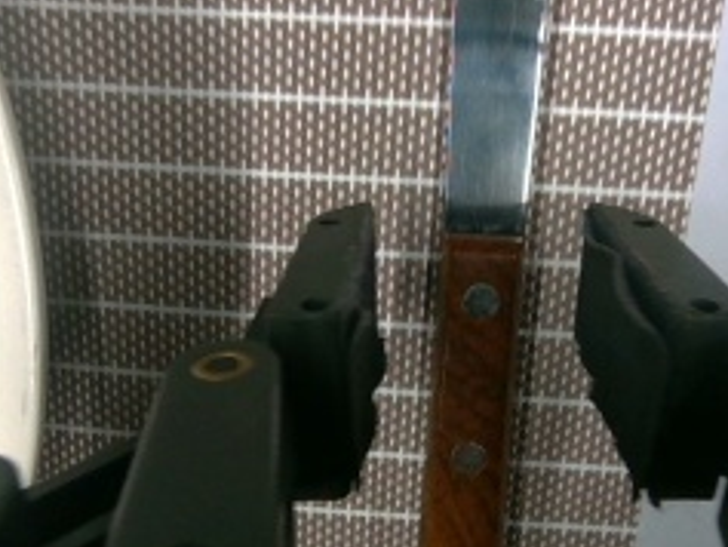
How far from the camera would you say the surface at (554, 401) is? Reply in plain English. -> It's 4.7 inches away.
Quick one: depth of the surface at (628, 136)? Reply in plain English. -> Somewhere near 4.2 inches.
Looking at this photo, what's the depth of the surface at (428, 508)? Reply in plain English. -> Its depth is about 4.4 inches.
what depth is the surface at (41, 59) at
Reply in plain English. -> Close to 4.6 inches.
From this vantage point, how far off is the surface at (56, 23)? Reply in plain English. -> Close to 4.5 inches.
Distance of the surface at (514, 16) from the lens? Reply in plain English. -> 4.0 inches, roughly.
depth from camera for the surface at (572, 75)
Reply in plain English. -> About 4.1 inches.
